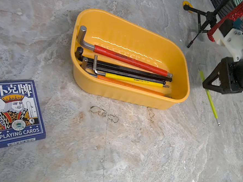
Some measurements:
Looking at point 86,159 and the yellow storage box at pixel 137,44, what sits nearer the lens is point 86,159.
Of point 1,11 and point 57,141, the one with the larger depth is point 1,11.
Point 63,15 is farther from the camera than point 3,67 by 3.7 inches.
